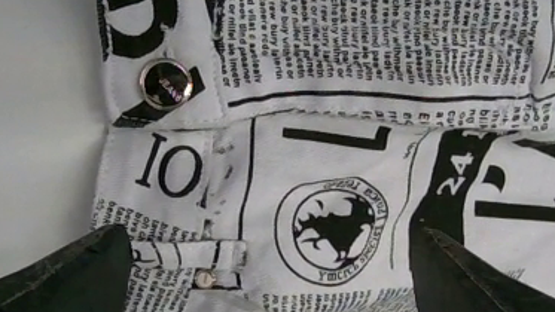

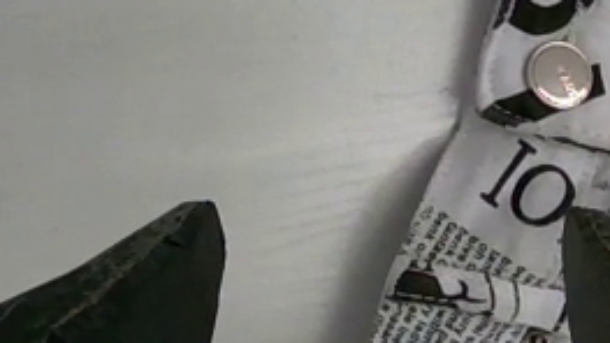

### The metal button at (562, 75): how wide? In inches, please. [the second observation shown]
0.7 inches

